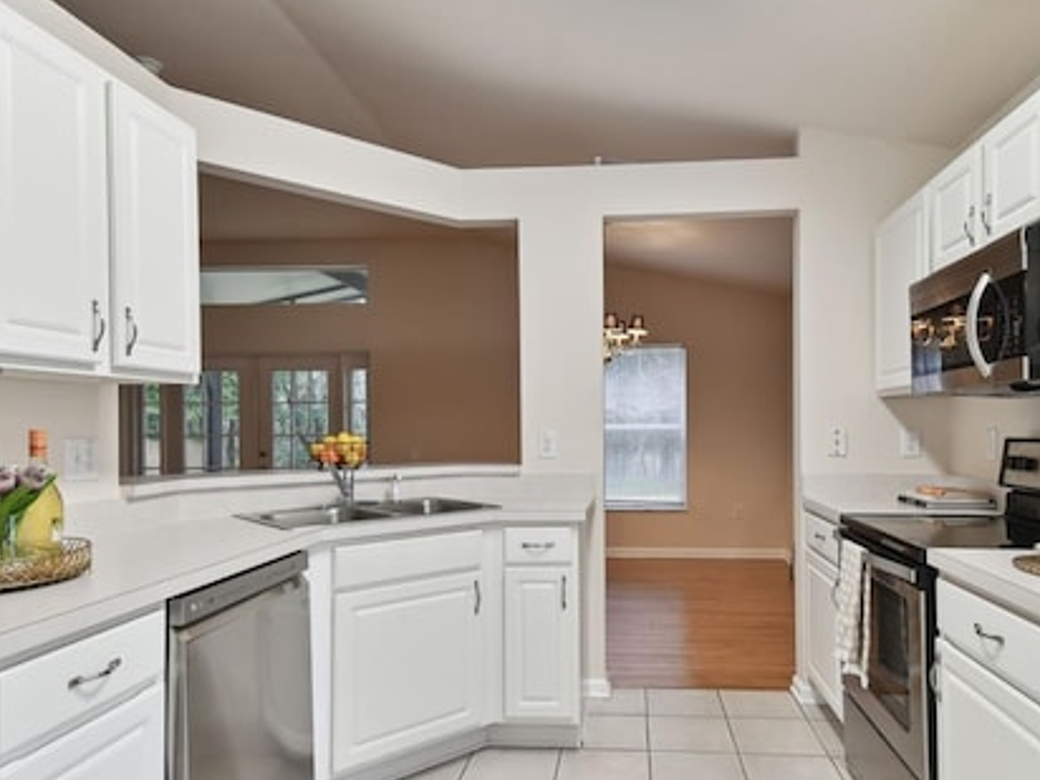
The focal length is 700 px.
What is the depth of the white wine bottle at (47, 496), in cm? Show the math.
Edge pixels: (43, 428), (28, 552)
Physical span ≈ 26.3 cm
Apparent span = √((43 − 28)² + (552 − 428)²) = 125 px
Distance = focal length × physical span / apparent span = 700 × 26.3 / 125 = 147.3 cm
